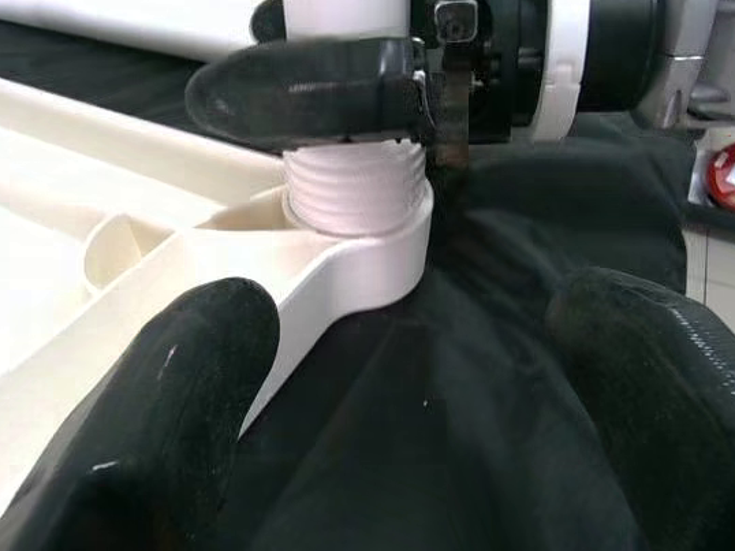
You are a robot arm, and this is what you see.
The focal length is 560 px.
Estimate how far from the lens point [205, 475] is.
roughly 67 millimetres
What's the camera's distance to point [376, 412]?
roughly 167 millimetres
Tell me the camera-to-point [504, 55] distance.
roughly 147 millimetres
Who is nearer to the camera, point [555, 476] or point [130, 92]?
point [555, 476]
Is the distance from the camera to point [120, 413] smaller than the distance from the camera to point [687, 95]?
yes
